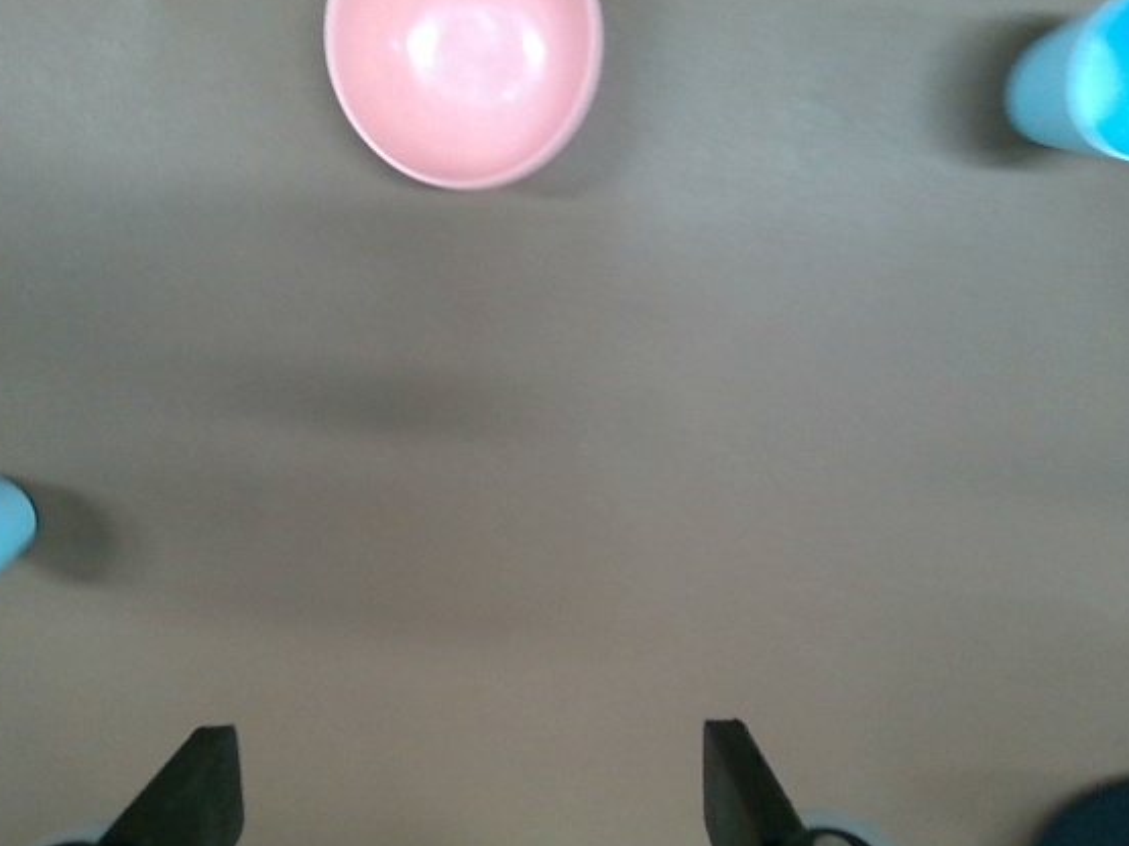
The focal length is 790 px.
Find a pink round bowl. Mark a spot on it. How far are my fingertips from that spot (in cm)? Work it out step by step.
Where the fingertips would meet: pixel (476, 731), depth ≈ 16.4 cm
Pink round bowl: pixel (462, 55), depth ≈ 41.7 cm
Ahead = object depth − fingertip depth = 41.7 − 16.4 = 25.3 cm
Right of the fingertips ≈ -2.4 cm
Down from the fingertips ≈ -26.7 cm
Total distance = √(ahead² + right² + down²) = √(25.3² + (-2.4)² + (-26.7)²) = 36.9 cm
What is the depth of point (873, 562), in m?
0.503
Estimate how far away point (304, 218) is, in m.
0.464
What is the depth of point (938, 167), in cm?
42.3
